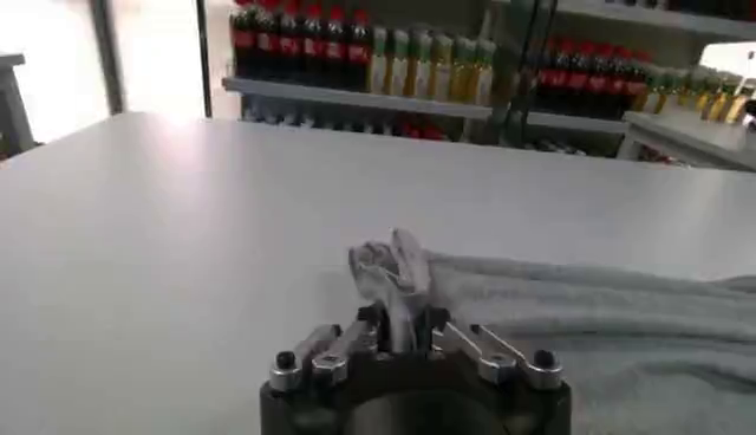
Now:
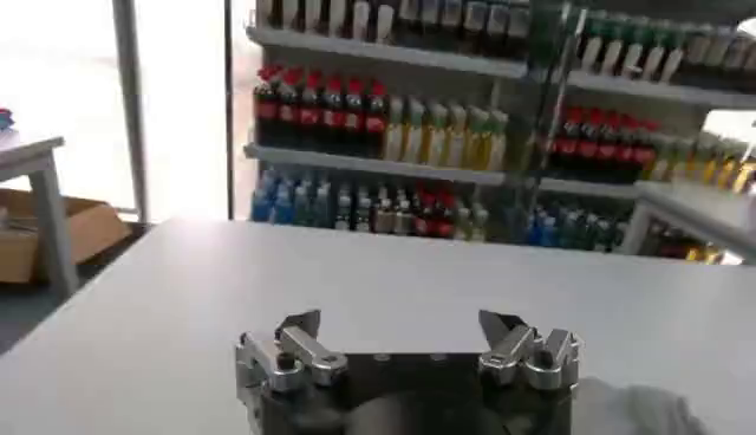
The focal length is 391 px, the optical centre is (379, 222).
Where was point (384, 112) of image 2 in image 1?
[367, 41]
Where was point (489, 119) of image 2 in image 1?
[476, 49]
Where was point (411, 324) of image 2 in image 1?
[373, 196]
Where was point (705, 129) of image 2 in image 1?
[700, 63]
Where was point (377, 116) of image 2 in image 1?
[360, 45]
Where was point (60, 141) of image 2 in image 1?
[20, 58]
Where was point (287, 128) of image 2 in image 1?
[267, 58]
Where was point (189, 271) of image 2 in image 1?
[146, 152]
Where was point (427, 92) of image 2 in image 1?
[413, 26]
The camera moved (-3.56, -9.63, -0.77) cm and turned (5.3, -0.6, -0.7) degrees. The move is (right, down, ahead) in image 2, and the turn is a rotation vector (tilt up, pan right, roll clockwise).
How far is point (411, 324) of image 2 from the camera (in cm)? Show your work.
In image 1: (373, 196)
Lens distortion: small
Without the rotation = (373, 196) rotated by (-5.3, 0.6, 0.7) degrees = (377, 232)
Shift in y = 232 - 324 = -92 px
Pixels from centre = 232 - 222 = 10 px
Depth = (focal length * move down - pixels from centre * move ahead) / shift = (391 * (-9.63) - 10 * (-0.77)) / (-92) = (-3765.33 - (-7.7)) / (-92) = -3757.63 / (-92) = 40.8 cm
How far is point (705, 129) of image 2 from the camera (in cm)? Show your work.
In image 1: (700, 63)
Lens distortion: small
Without the rotation = (700, 63) rotated by (-5.3, 0.6, 0.7) degrees = (698, 106)
Shift in y = 106 - 129 = -23 px
Pixels from centre = 106 - 222 = -116 px
Depth = (focal length * move down - pixels from centre * move ahead) / shift = (391 * (-9.63) - (-116) * (-0.77)) / (-23) = (-3765.33 - 89.32) / (-23) = -3854.65 / (-23) = 167.6 cm
